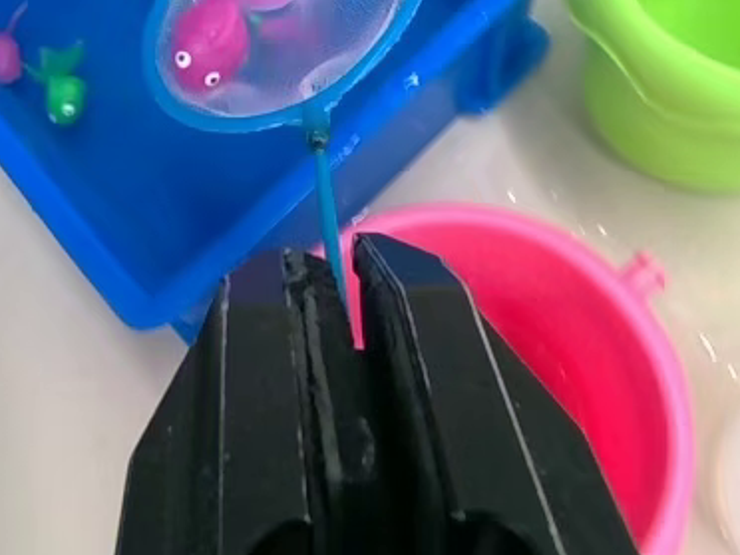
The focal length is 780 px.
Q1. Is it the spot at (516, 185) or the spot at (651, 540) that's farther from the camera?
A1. the spot at (516, 185)

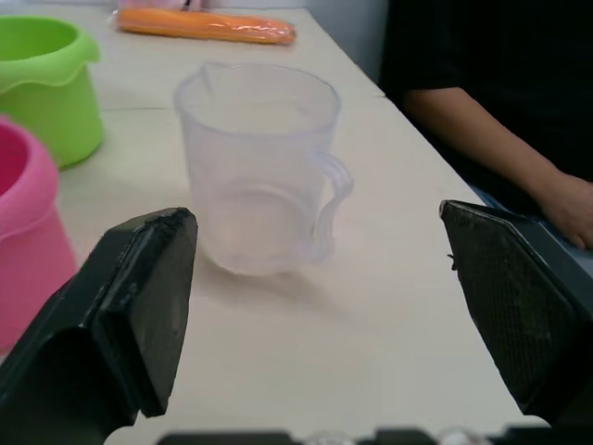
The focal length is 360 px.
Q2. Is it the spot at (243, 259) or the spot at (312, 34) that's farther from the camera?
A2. the spot at (312, 34)

